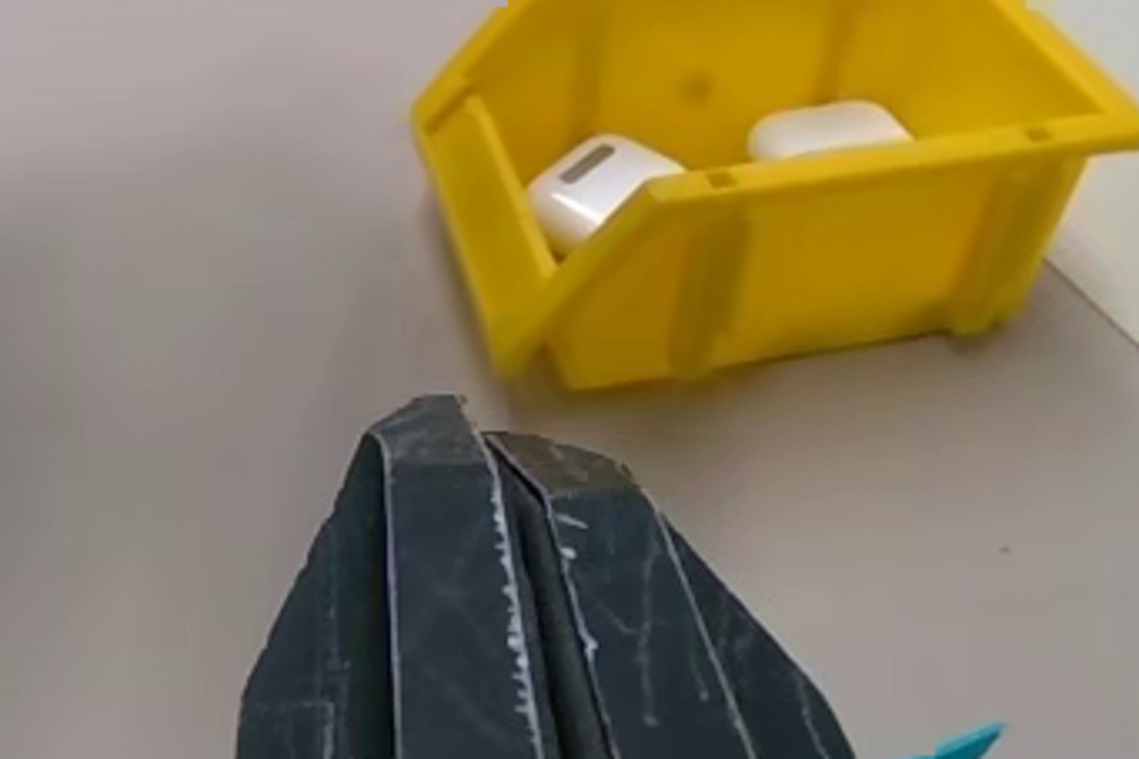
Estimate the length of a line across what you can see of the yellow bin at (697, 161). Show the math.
Physical size: about 19.2 cm
Opposite edges: (443, 201), (1123, 96)
Size in pixels = sqrt((1123 - 443)^2 + (201 - 96)^2) = 688 px
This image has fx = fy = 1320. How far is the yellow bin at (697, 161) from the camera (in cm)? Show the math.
Depth = focal length * physical size / size in pixels = 1320 * 19.2 / 688 = 36.8 cm
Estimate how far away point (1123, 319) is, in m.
0.405
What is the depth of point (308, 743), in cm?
6.3
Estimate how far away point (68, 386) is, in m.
0.396
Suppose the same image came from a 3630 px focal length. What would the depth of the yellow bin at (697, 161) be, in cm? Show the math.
Depth = focal length * physical size / size in pixels = 3630 * 19.2 / 688 = 101.3 cm
